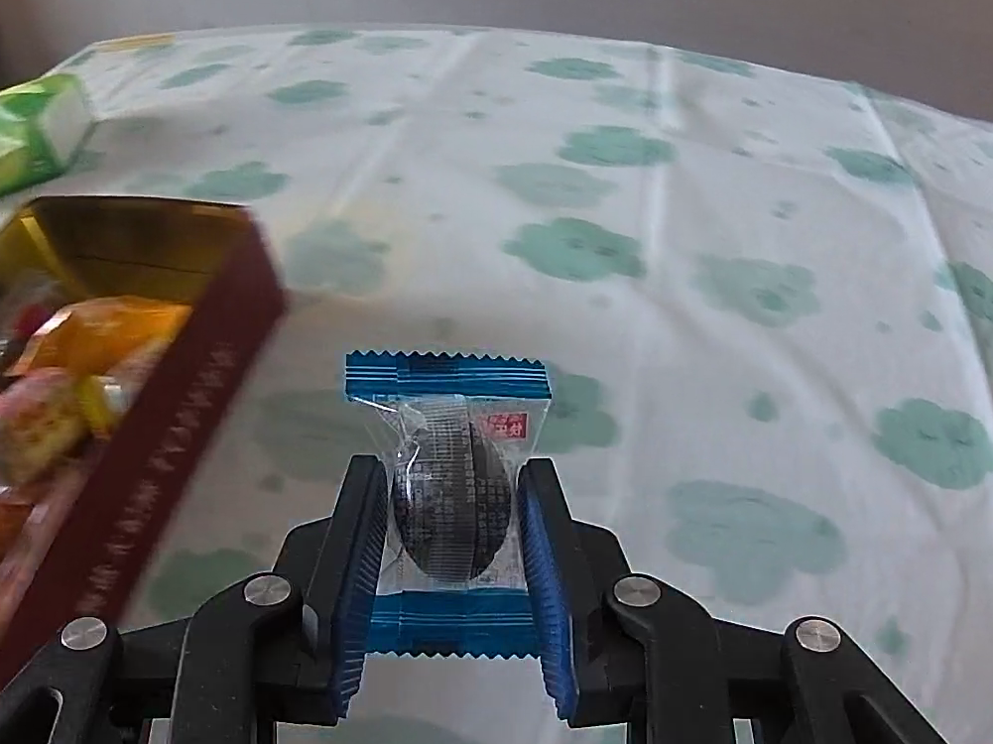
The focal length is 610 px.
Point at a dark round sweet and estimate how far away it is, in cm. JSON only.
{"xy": [453, 487], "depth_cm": 11.0}
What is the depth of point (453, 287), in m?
0.281
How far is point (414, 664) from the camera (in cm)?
16.8
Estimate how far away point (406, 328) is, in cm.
26.6
